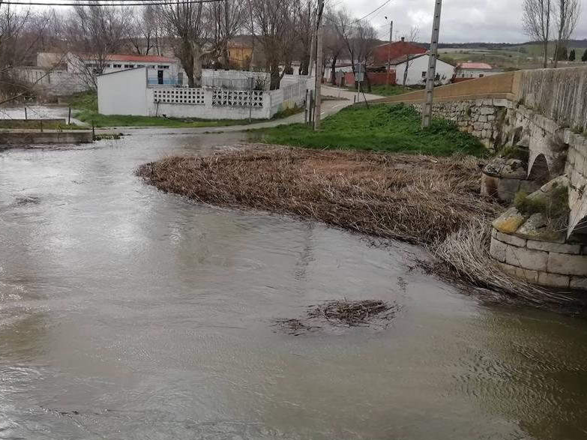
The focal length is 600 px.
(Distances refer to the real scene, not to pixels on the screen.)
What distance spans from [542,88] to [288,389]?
8276 mm

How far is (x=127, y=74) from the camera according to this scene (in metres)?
33.4

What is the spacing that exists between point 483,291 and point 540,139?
10.7 ft

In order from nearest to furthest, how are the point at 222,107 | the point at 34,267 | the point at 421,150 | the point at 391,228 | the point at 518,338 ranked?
the point at 518,338 < the point at 34,267 < the point at 391,228 < the point at 421,150 < the point at 222,107

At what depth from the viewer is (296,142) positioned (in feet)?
75.9

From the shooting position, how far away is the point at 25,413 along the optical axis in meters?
5.48

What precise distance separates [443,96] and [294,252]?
610 inches

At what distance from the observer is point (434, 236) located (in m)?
11.9

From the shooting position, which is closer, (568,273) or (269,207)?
(568,273)

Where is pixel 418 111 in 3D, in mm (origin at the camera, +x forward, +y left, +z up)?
(27732, -5549, 4867)

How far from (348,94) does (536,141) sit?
157 feet

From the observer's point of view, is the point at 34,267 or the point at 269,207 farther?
the point at 269,207

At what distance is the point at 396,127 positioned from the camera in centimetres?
2557

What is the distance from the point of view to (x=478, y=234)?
10818 mm

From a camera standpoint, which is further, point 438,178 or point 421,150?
point 421,150

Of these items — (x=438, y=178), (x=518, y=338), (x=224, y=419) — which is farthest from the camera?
(x=438, y=178)

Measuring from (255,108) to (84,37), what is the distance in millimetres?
46380

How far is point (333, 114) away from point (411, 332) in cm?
2785

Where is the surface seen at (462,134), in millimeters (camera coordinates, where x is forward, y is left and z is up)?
(21369, -5736, 2928)

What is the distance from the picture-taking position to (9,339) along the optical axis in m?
6.88

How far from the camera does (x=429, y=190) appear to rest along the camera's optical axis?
46.7 feet

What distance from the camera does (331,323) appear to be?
8.02 metres

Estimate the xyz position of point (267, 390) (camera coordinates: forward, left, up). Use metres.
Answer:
(6.25, 0.28, -1.78)
